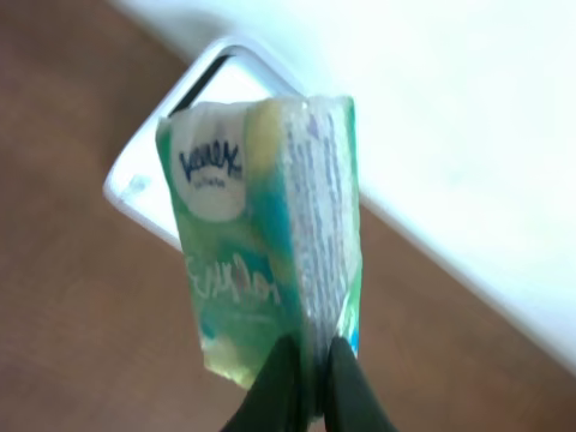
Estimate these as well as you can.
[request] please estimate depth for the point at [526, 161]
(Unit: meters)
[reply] roughly 0.287 meters
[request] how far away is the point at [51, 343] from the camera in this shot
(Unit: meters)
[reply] roughly 0.250 meters
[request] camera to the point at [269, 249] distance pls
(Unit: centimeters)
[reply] roughly 8.6 centimeters
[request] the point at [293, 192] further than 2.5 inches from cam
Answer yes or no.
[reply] yes
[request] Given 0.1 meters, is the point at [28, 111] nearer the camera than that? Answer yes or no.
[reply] no
